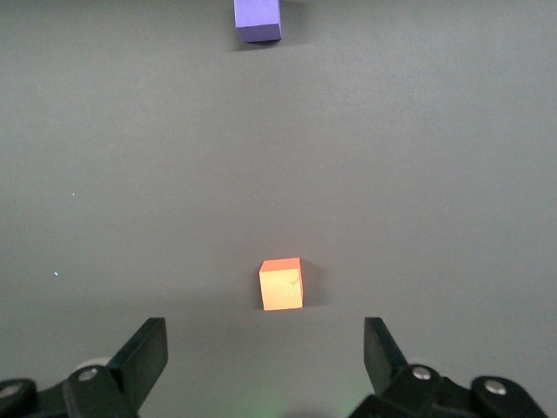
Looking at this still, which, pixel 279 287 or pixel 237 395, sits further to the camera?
pixel 237 395

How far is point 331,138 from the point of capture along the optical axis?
21.20 inches

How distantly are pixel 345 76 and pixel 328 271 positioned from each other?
1.035 feet

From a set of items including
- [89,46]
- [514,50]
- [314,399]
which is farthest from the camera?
[314,399]

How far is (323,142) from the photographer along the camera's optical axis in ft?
1.771

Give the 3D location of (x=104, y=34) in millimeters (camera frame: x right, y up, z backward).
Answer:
(-289, 287, -545)

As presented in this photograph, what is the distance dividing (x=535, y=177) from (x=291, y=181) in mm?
381

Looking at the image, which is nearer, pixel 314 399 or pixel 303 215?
pixel 303 215

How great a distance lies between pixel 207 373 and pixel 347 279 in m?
0.307

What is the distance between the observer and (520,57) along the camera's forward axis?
0.501 meters

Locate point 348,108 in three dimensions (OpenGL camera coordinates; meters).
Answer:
(0.107, 0.161, -0.530)

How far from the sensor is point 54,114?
1.869ft

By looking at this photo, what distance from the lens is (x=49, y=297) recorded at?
615mm

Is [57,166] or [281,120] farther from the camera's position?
[57,166]

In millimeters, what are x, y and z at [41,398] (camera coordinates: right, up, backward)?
(-74, -58, -104)

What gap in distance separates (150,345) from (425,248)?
1.656 feet

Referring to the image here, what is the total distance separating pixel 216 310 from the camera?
592 mm

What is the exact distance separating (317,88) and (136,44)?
303 millimetres

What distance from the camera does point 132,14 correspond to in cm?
53.7

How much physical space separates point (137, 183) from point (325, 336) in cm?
41.7

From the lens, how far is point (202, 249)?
1.901 ft

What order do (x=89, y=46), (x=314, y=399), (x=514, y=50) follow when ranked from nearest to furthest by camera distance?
(x=514, y=50) < (x=89, y=46) < (x=314, y=399)

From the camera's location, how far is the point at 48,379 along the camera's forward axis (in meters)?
0.636
